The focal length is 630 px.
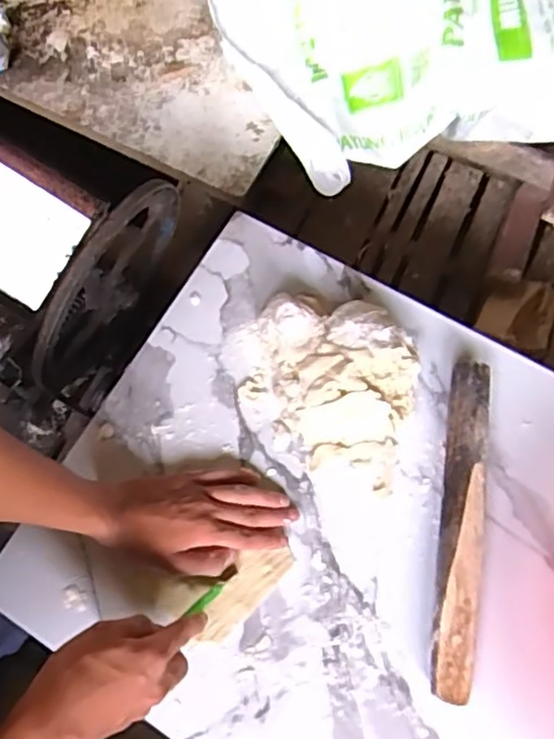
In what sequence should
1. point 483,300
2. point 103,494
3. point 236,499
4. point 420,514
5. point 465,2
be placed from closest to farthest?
point 103,494 → point 236,499 → point 420,514 → point 465,2 → point 483,300

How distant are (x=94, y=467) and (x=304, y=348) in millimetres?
235

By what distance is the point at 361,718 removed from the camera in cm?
58.2

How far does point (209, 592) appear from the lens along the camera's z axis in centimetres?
56.4

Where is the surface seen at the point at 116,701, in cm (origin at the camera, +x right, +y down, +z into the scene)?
(-11.6, 23.0, 44.4)

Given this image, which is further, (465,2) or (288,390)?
(465,2)

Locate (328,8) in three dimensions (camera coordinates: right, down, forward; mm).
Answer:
(68, -555, 976)

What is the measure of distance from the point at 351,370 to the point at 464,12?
64.4 cm

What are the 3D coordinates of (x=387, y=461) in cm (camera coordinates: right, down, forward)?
(9.6, 8.6, 66.2)

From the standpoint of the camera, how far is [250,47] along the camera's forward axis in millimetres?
991

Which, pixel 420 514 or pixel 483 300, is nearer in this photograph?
pixel 420 514

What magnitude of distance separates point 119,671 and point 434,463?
14.47 inches

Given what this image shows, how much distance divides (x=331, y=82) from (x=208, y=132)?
0.682ft

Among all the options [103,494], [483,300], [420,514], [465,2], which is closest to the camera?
[103,494]

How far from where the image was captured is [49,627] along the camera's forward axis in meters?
0.545

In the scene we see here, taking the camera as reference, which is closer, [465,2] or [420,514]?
[420,514]

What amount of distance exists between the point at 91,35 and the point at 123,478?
0.815 meters

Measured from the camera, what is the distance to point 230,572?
0.579m

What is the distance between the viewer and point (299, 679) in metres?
0.580

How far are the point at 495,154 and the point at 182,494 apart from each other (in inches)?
34.27

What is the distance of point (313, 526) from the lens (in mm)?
628

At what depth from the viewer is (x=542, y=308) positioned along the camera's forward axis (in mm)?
1192

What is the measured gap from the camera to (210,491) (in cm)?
58.7
